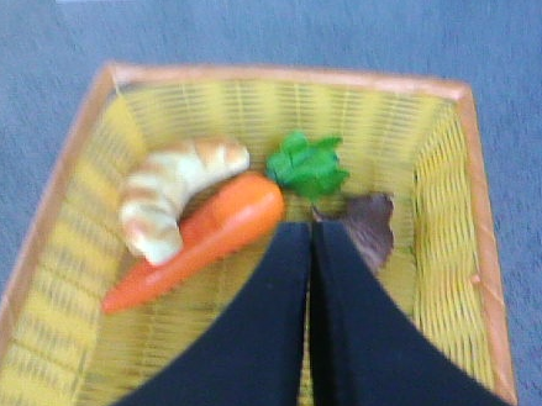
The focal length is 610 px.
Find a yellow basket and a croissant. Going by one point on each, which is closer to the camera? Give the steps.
Yellow basket: pixel (57, 360), depth ≈ 37.3 cm
Croissant: pixel (180, 169), depth ≈ 43.5 cm
Compare the depths: 37.3 < 43.5
Closer to the camera: yellow basket
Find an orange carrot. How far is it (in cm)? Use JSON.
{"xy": [246, 210], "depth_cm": 42.3}
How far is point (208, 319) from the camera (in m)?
0.415
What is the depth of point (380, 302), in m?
0.081
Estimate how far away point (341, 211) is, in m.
0.448
